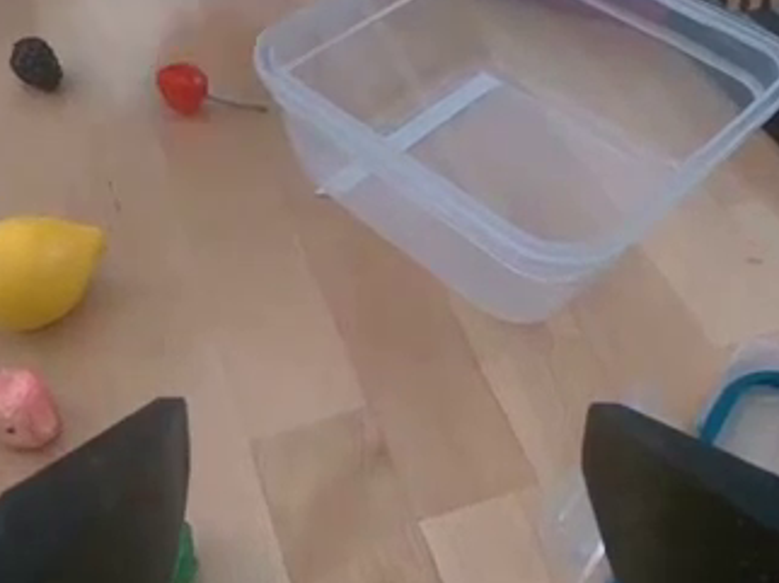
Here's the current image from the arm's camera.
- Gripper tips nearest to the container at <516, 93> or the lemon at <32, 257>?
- My pick is the lemon.
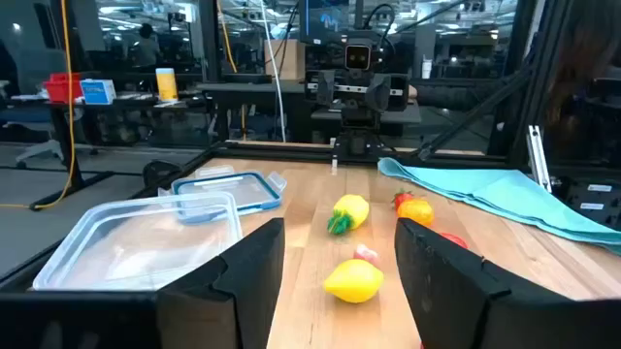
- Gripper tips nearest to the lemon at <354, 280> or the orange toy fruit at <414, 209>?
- My pick is the lemon.
